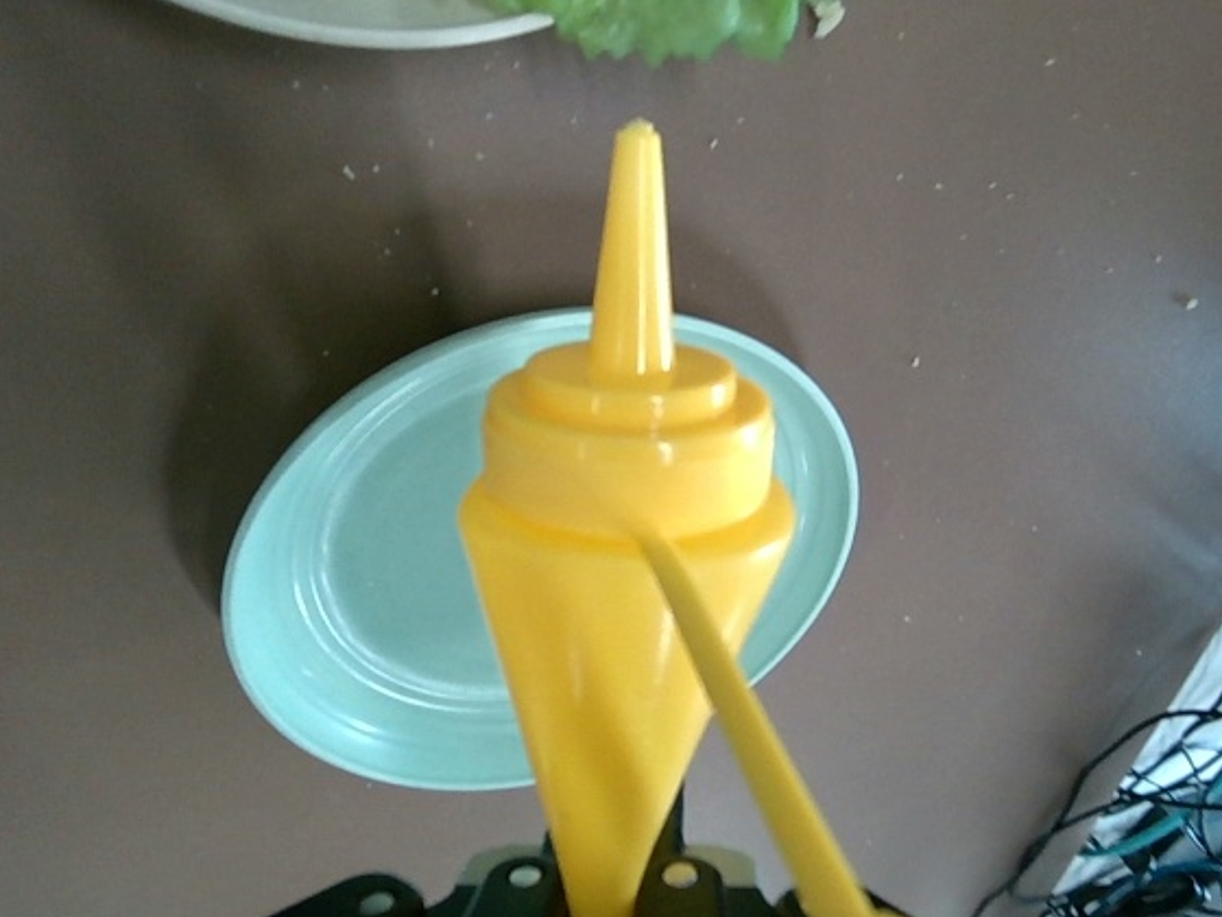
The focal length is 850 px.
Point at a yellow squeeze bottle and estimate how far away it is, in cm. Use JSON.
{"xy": [627, 429], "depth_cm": 11.0}
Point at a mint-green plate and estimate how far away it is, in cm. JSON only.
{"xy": [356, 634], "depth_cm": 27.5}
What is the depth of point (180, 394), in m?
0.21
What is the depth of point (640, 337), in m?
0.11
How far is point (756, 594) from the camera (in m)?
0.12
